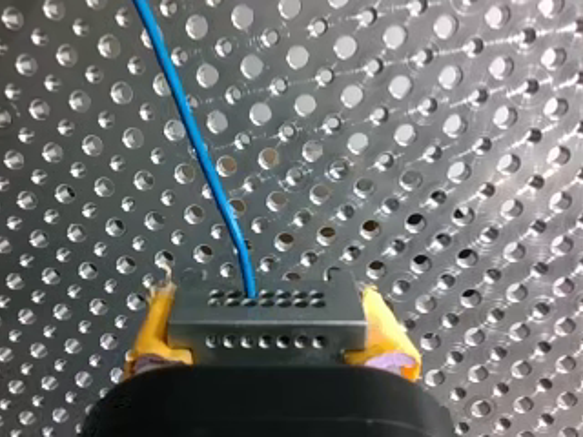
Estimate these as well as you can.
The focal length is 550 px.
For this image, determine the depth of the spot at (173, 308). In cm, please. 11.4
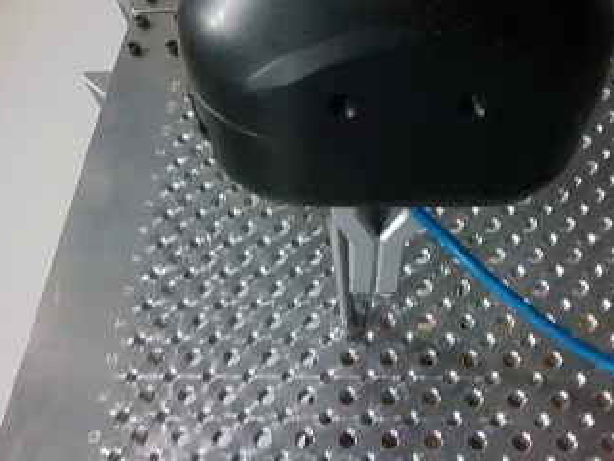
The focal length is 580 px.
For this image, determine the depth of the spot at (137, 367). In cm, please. 30.3
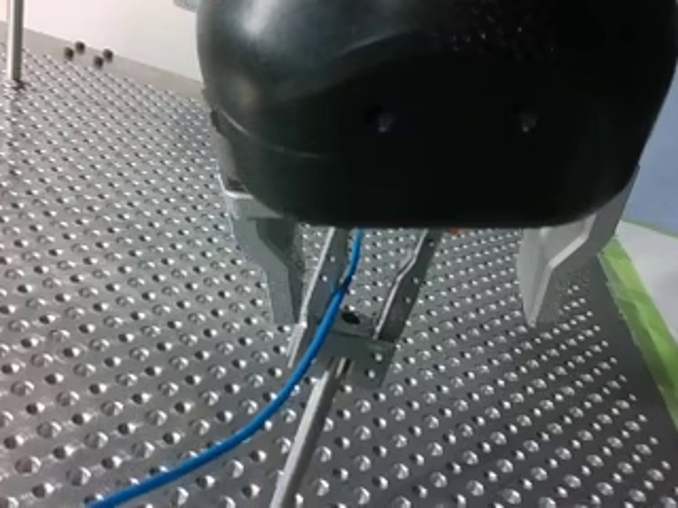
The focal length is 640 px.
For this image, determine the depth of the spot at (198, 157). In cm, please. 55.7
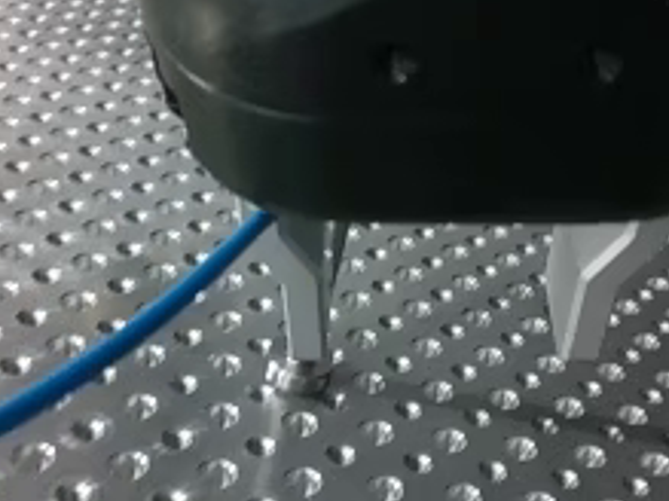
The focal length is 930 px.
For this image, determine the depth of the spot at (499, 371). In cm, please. 27.1
